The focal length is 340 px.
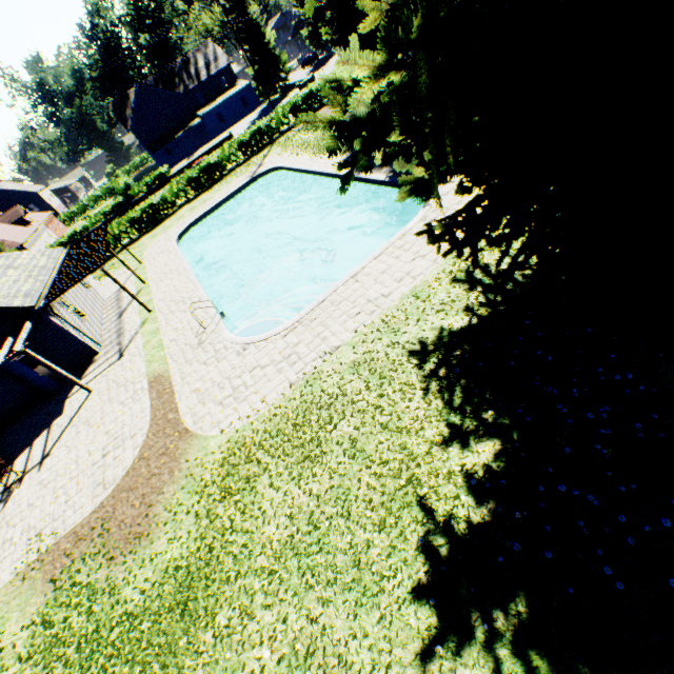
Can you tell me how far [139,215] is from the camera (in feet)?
102

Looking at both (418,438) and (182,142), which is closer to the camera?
(418,438)

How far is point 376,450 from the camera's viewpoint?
7.02 metres

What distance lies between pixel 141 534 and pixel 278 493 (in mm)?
3946

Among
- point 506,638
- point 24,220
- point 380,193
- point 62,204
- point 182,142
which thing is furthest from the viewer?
point 62,204

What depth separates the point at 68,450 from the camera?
1239cm

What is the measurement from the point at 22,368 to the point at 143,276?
361 inches

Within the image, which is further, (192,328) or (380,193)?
(380,193)

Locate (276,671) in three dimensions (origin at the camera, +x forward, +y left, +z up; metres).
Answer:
(5.34, 0.96, -5.29)

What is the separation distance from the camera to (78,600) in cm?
786

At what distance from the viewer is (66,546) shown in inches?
363

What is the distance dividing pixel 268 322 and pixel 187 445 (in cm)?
482

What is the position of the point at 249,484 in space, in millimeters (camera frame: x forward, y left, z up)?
(7820, 2041, -3434)

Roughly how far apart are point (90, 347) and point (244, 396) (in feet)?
38.5

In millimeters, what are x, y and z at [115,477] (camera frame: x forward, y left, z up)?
(10203, 6712, -4257)

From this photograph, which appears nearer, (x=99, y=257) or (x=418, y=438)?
(x=418, y=438)

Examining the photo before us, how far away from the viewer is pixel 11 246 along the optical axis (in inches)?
1687

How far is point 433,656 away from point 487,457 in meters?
2.97

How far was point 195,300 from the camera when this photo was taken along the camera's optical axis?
53.3 feet

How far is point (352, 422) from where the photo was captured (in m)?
7.79

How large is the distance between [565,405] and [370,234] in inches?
531

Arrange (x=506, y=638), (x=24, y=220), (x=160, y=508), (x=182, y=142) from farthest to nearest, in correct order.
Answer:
(x=182, y=142)
(x=24, y=220)
(x=160, y=508)
(x=506, y=638)

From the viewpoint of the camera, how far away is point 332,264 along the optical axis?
1722 cm
